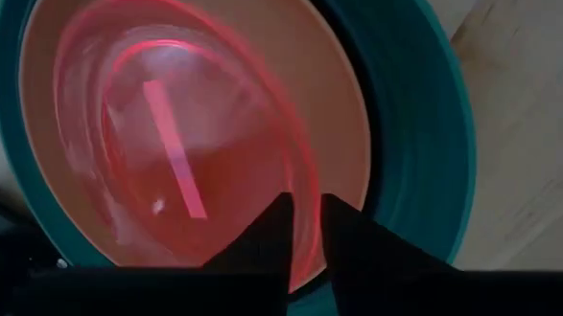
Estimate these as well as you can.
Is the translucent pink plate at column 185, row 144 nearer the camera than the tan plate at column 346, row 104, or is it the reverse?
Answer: Comparing the translucent pink plate at column 185, row 144 with the tan plate at column 346, row 104, the nearer to the camera is the tan plate.
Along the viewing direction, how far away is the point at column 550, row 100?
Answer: The point at column 550, row 100 appears at a camera distance of 14.1 cm.
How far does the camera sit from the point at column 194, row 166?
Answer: From where the picture was taken, the point at column 194, row 166 is about 16.3 cm away.
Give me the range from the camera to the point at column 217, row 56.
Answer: The point at column 217, row 56 is at a depth of 13.9 cm.
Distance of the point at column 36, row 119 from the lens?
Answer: Measured from the camera, the point at column 36, row 119 is 17.2 cm away.
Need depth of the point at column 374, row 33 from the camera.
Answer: Looking through the camera, the point at column 374, row 33 is about 11.3 cm away.
